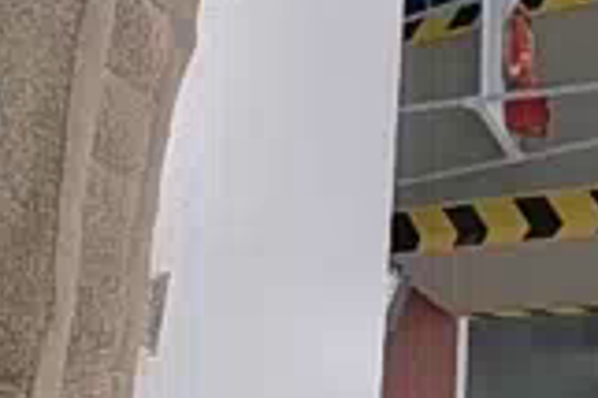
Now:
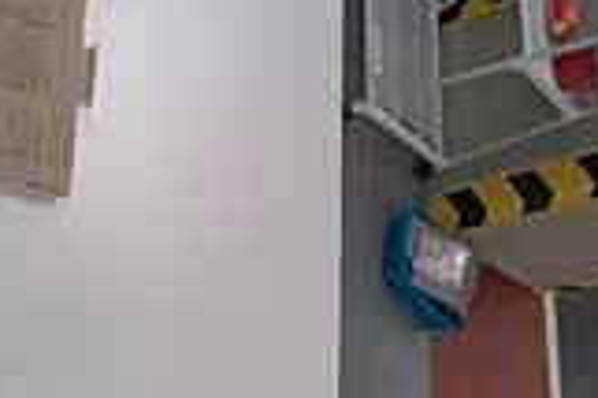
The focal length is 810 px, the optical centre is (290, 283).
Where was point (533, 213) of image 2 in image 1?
[464, 247]
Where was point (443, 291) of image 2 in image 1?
hidden
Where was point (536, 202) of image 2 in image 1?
[469, 236]
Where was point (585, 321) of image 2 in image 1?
[490, 342]
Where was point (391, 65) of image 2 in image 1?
hidden
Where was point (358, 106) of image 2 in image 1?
hidden
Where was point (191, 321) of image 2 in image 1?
out of view
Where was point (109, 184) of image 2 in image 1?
out of view
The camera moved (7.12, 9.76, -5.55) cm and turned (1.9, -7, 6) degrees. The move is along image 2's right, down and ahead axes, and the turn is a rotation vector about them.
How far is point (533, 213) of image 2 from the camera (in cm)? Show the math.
Match in image 1: (464, 247)
Lens distortion: small
Without the rotation = (464, 247) rotated by (-1.9, 7, -6) degrees = (567, 249)
Parallax in y = 249 - 213 = 36 px
Pixels from centre = 249 - 283 = -34 px
Depth = (focal length * move down - pixels from centre * move ahead) / parallax = (810 * 9.76 - (-34) * (-5.55)) / 36 = (7905.6 - 188.7) / 36 = 7716.9 / 36 = 214.4 cm
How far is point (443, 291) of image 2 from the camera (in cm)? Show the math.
Match in image 1: hidden, so can't triangulate
Depth by eye ≈ 206.6 cm
